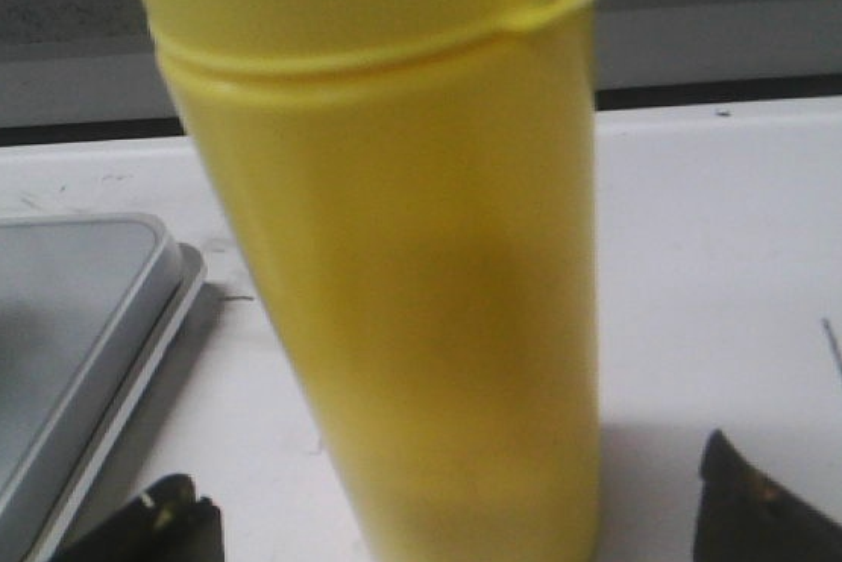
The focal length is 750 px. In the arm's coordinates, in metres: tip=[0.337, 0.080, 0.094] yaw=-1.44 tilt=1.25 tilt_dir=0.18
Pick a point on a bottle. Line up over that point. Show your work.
Bottle: pixel (414, 307)
Spot straight below the gripper: below the picture
Offset right in the picture ≈ -0.002 m
Offset up in the picture ≈ 0.017 m
Picture right, in the arm's axes = (cos(yaw), sin(yaw)) = (cos(-1.44), sin(-1.44)) = (0.130, -0.991)
Picture up, in the arm's axes = (-sin(yaw), cos(yaw)) = (0.991, 0.130)
Move = offset right × picture right + offset up × picture up = -0.002 × (0.130, -0.991) + 0.017 × (0.991, 0.130) = (0.017, 0.004) m
Target = tip + move = (0.337, 0.080) + (0.017, 0.004) = (0.354, 0.084) m
Distance to move = √(0.017² + 0.004²) = 0.017 m
Lined up before moving (within 0.02 m)? 0.017 < 0.02, so yes
